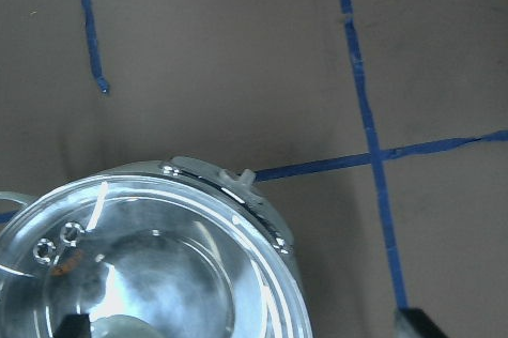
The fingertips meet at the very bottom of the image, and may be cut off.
Q: Along the tool's pointing axis, how far past the tip is the lid? (Unit: mm) Digits only.
A: 263
Q: The lid right of the gripper? (yes/no)
A: no
